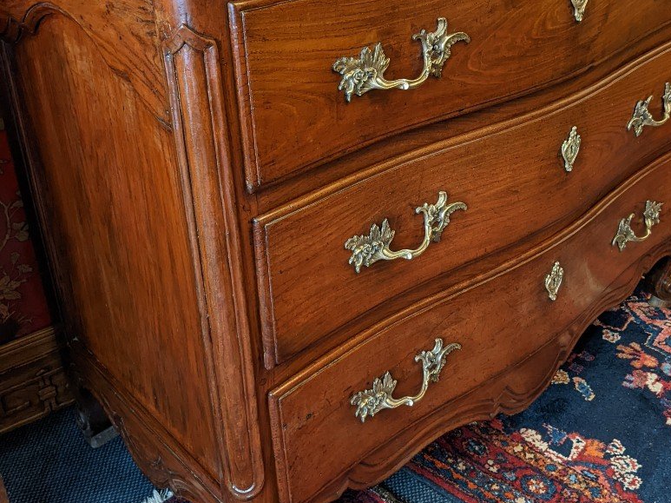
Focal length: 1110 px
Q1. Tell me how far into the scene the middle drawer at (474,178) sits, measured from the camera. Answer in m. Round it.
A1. 1.7 m

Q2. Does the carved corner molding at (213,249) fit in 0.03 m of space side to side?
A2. no

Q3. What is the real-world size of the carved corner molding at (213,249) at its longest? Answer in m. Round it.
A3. 0.6 m

